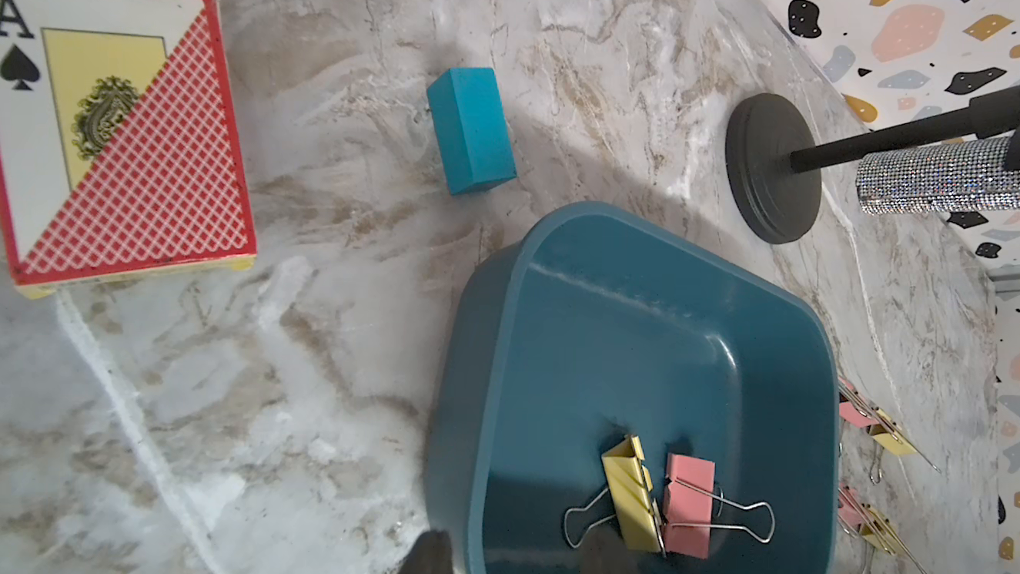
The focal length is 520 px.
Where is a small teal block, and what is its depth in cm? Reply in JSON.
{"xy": [473, 129], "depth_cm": 23.6}
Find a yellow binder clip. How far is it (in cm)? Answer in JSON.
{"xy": [630, 492], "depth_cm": 27.3}
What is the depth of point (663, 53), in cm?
36.3
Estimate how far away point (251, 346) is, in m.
0.20
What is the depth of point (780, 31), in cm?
46.0
